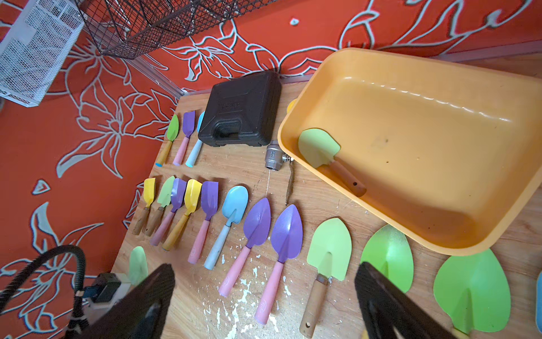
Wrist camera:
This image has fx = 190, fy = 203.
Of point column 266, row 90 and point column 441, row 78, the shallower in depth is point column 441, row 78.
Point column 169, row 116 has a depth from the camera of 33.7 in.
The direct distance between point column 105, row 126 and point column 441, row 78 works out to 36.7 in.
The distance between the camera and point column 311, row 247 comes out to 14.7 in.
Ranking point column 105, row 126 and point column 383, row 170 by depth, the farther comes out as point column 105, row 126.
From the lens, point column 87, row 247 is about 26.1 in away.
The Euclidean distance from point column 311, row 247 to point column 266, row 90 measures 14.3 in.
